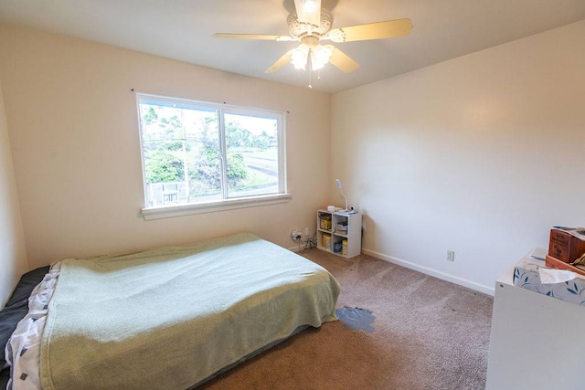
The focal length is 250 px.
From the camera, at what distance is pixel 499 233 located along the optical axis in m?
2.38

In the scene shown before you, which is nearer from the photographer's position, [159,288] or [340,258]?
[159,288]

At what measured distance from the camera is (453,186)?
2.65 meters

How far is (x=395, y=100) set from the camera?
305 centimetres

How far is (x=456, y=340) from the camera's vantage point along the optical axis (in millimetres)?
1863

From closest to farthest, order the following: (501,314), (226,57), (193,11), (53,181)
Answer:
(501,314) < (193,11) < (53,181) < (226,57)

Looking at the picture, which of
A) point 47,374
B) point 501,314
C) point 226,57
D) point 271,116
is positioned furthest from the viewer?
point 271,116

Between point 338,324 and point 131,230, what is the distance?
2078 mm

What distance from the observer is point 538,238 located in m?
2.17

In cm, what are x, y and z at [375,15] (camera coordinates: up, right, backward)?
(125, 58, -174)

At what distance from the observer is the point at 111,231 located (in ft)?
7.54

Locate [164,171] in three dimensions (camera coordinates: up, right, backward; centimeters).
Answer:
(24, -132, -258)

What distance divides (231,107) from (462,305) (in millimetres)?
3120

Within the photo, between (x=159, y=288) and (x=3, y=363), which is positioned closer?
(x=3, y=363)

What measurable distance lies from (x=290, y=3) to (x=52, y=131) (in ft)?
6.79

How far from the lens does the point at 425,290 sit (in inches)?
101

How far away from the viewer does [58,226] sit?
2080 mm

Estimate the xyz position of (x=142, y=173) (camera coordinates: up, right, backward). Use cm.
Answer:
(21, -145, -241)

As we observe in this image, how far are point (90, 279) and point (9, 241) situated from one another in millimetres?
544

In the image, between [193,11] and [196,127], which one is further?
[196,127]

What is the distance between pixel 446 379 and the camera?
153 cm

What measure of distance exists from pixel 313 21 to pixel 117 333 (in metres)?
1.98

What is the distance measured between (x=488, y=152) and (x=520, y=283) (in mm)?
1594
